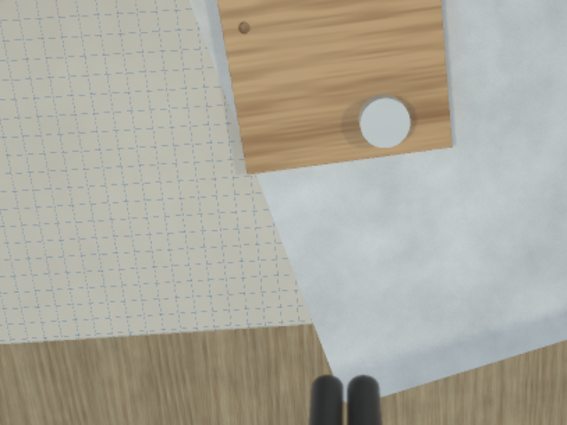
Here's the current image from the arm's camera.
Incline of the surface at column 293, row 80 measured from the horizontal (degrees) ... 0
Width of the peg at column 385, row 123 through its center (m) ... 0.029
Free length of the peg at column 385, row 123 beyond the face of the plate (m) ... 0.014
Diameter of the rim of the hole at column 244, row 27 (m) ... 0.007
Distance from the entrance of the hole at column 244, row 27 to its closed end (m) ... 0.005
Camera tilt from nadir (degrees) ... 18
